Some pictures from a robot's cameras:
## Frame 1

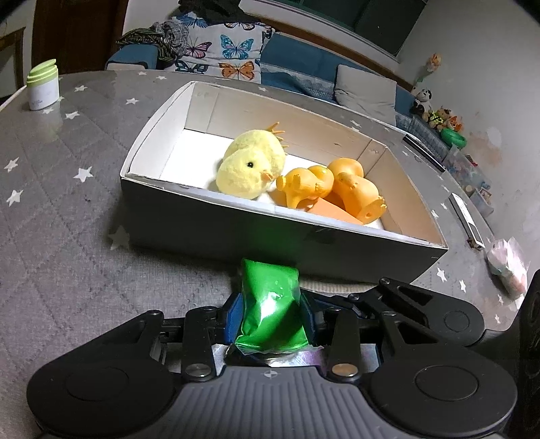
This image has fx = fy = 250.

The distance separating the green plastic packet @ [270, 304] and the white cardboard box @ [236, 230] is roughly 2 inches.
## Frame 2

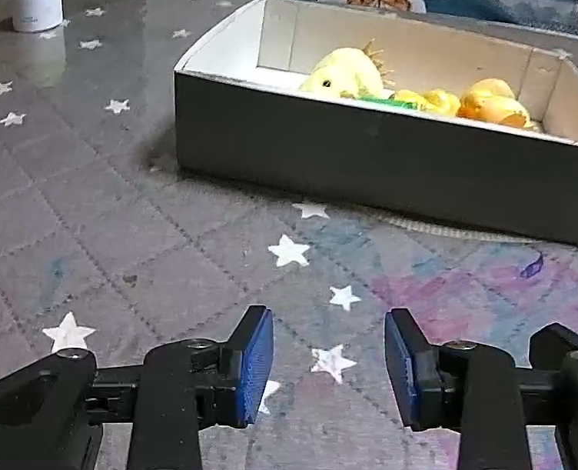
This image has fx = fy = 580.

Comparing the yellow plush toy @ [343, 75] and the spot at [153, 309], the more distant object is the yellow plush toy @ [343, 75].
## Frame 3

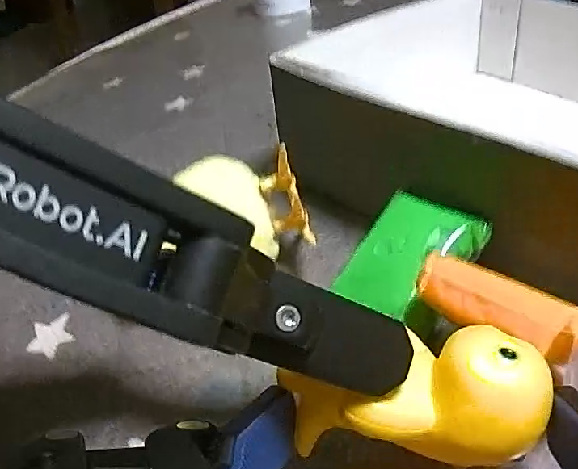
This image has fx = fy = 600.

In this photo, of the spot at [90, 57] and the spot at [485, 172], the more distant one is the spot at [90, 57].
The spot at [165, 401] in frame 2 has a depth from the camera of 3 inches.
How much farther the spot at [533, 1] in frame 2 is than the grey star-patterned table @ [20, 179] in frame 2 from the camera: 60 inches.
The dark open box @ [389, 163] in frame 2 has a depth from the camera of 13 inches.
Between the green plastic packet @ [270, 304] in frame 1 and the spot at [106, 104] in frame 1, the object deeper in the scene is the spot at [106, 104] in frame 1.
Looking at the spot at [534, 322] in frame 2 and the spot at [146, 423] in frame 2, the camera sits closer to the spot at [146, 423] in frame 2.
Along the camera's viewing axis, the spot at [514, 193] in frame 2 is 13 inches out.
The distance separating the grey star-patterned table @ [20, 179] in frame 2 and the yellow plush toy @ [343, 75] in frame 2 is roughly 9 inches.
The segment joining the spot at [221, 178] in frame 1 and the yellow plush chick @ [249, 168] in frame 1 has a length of 1 inch.
